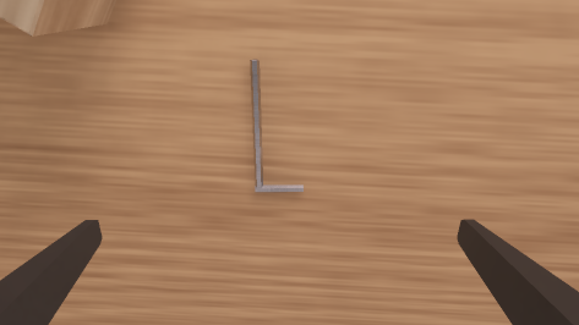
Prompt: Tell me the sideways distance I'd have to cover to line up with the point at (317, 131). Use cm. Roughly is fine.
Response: Right 2 centimetres

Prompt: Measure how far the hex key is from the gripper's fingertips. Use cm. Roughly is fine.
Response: 7 centimetres

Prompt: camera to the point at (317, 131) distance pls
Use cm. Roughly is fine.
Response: 17 centimetres

